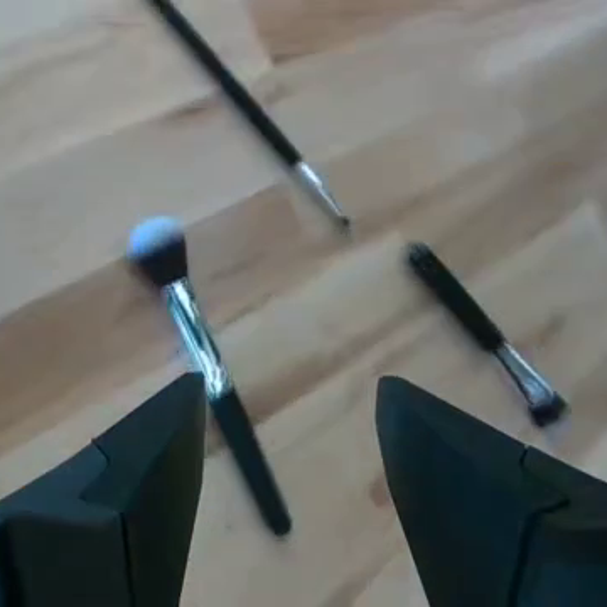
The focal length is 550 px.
**Question:** Is the gripper currently to the right of the silver ferrule at (189,321), so that it must move left?
**Answer:** Yes.

**Question:** How should I move, left or right, to get my gripper in line with the makeup brush at (545,402)?
**Answer:** right

